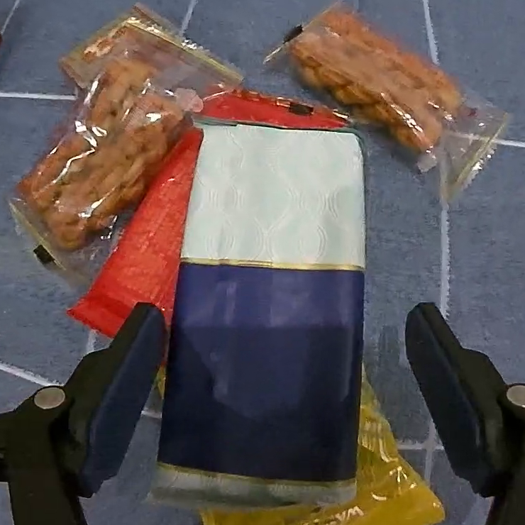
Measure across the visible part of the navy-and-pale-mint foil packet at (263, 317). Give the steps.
True span ≈ 5.2 cm
Opposite edges: (173, 313), (363, 322)
Span in pixels = √((363 − 173)² + (322 − 313)²) = 190 px
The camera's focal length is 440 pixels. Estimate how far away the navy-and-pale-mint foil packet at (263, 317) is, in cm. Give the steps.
Depth = focal length × true span ÷ span in pixels = 440 × 5.2 ÷ 190 = 12.0 cm
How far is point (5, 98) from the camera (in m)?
0.190
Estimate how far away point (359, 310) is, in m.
0.116
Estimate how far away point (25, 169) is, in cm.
17.2
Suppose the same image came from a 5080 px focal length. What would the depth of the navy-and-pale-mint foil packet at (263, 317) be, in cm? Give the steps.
Depth = focal length × true span ÷ span in pixels = 5080 × 5.2 ÷ 190 = 139.0 cm
